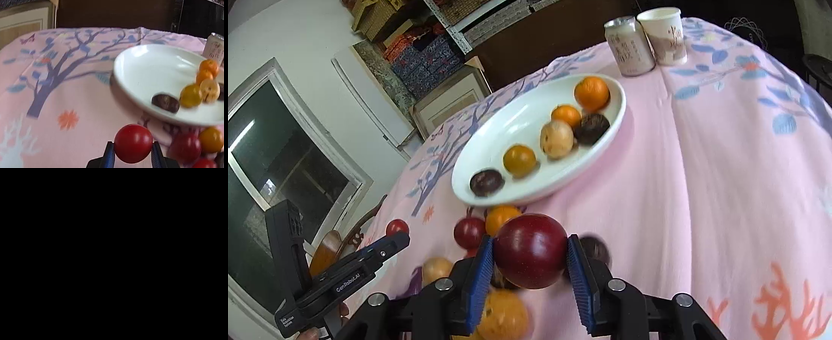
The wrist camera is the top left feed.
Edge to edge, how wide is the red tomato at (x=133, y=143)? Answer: 2.8 cm.
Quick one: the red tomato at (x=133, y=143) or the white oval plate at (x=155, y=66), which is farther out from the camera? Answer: The white oval plate.
